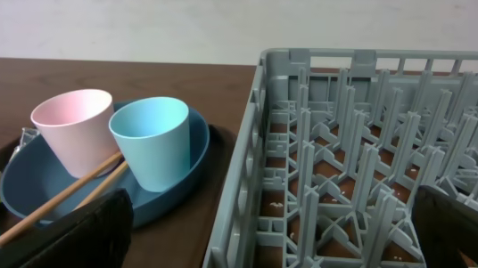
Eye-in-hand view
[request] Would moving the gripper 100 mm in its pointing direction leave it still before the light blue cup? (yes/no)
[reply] Yes.
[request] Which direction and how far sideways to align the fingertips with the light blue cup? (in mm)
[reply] 130 left
